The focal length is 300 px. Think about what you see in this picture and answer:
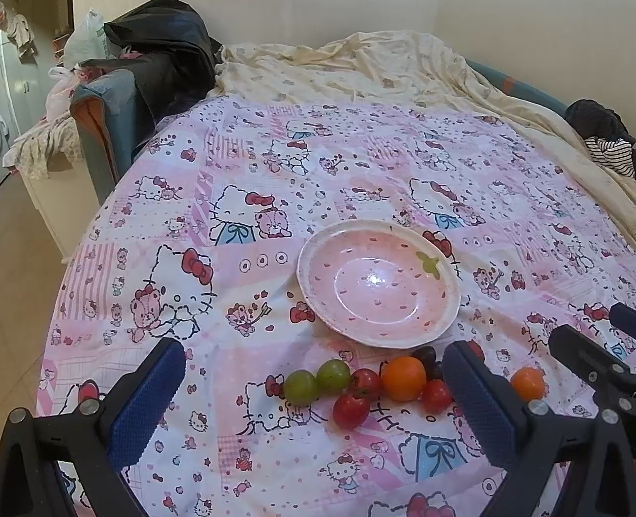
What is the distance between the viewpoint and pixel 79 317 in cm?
25.9

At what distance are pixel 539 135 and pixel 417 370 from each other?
0.954 meters

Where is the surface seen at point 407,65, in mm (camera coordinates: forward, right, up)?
(1233, 449, 952)

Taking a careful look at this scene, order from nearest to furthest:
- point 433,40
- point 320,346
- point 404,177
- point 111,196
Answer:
1. point 320,346
2. point 111,196
3. point 404,177
4. point 433,40

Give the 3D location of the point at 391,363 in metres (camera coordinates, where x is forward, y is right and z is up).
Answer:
(0.268, 0.069, -0.099)

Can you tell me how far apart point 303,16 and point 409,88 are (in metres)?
0.717

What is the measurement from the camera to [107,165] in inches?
16.56

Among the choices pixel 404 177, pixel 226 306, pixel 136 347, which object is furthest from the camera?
pixel 404 177

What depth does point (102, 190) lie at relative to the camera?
0.457 m

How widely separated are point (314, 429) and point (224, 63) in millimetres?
1384

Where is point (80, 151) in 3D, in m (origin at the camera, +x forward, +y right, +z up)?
(0.533, -0.573, 0.257)

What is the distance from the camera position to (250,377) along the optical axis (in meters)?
0.247

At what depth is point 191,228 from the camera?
362mm

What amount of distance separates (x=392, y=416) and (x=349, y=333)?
9.1cm

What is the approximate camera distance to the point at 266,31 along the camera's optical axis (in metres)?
1.225

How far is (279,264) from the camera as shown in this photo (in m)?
0.354

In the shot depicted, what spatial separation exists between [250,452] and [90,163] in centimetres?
53.2

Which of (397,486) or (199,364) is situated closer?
(397,486)

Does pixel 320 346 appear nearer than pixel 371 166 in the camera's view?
Yes

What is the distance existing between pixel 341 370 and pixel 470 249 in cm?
27.5

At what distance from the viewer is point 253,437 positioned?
215mm

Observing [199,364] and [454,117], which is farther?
[454,117]

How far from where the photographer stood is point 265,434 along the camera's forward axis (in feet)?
0.721
